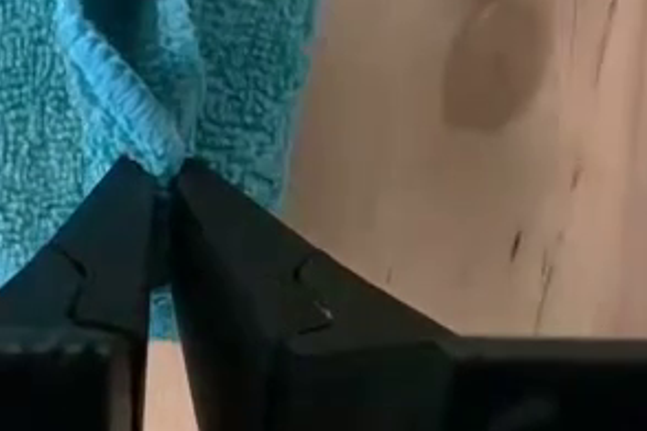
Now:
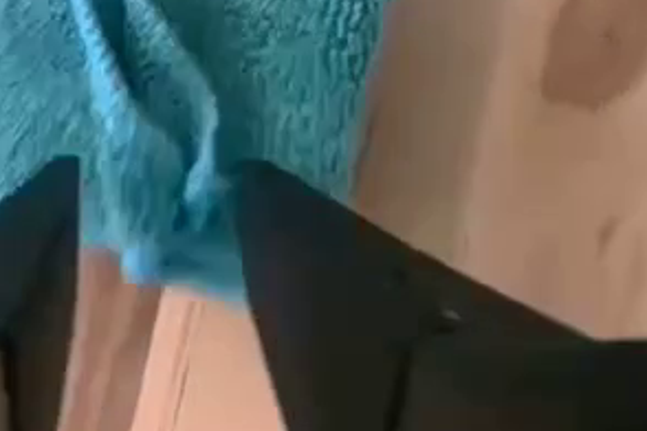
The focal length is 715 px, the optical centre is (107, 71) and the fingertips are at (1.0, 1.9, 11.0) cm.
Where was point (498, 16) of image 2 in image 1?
[398, 48]
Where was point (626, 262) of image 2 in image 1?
[534, 276]
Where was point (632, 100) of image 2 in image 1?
[525, 118]
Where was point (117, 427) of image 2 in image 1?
out of view
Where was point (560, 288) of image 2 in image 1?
[476, 304]
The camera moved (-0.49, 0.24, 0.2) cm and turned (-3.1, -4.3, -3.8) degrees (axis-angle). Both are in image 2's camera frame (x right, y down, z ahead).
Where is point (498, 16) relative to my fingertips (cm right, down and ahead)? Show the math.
Same point in image 1: (398, 48)
Lens distortion: small
Without the rotation = (398, 48) rotated by (3.1, 4.3, 3.8) degrees = (466, 30)
Shift in x = 466 - 498 = -32 px
Pixels from centre = 466 - 107 = 359 px
Depth = (focal length * move right - pixels from centre * move ahead) / shift = (715 * (-0.49) - 359 * 0.2) / (-32) = (-350.35 - 71.8) / (-32) = -422.15 / (-32) = 13.2 cm
Right of the camera = (x - centre x) * depth / focal length = (498 - 107) * 13.2 / 715 = 7.2 cm
Down from the camera = (y - centre y) * depth / focal length = (16 - 71) * 13.2 / 715 = -1.0 cm
From the fingertips = (right, down, depth) - fingertips = (7.2, -1.0, 13.2) - (1.0, 1.9, 11.0) = (6.2, -2.9, 2.2) cm
Between the fingers? no
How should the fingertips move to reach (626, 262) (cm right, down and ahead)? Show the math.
Same point in image 1: (534, 276)
Lens distortion: small
Without the rotation = (534, 276) rotated by (3.1, 4.3, 3.8) degrees = (589, 274)
Shift in x = 589 - 626 = -37 px
Pixels from centre = 589 - 107 = 482 px
Depth = (focal length * move right - pixels from centre * move ahead) / shift = (715 * (-0.49) - 482 * 0.2) / (-37) = (-350.35 - 96.4) / (-37) = -446.75 / (-37) = 12.1 cm
Right of the camera = (x - centre x) * depth / focal length = (626 - 107) * 12.1 / 715 = 8.8 cm
Down from the camera = (y - centre y) * depth / focal length = (262 - 71) * 12.1 / 715 = 3.2 cm
From the fingertips = (right, down, depth) - fingertips = (8.8, 3.2, 12.1) - (1.0, 1.9, 11.0) = (7.8, 1.3, 1.1) cm
Between the fingers? no
